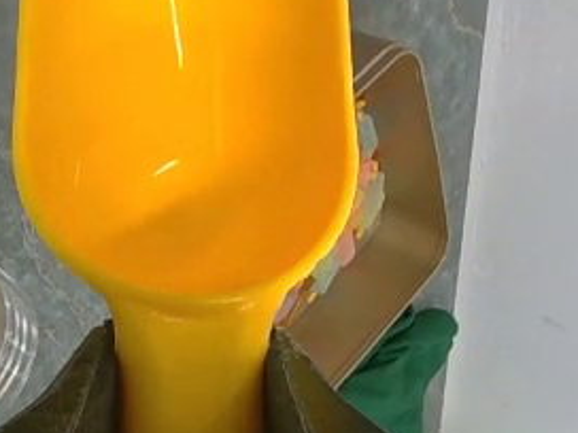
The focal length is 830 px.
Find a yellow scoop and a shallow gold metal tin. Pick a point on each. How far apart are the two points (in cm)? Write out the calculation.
Yellow scoop: at (188, 98), depth ~ 11.5 cm
Shallow gold metal tin: at (343, 321), depth ~ 55.4 cm
Offset in the image plane ~ 12.4 cm
Depth offset = 55.4 - 11.5 = 43.9 cm
Total distance = sqrt(offset in the image plane**2 + depth offset**2) = sqrt(12.4**2 + 43.9**2) = 45.6 cm
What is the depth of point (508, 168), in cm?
65.5
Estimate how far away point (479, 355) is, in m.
0.766
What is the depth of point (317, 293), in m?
0.567
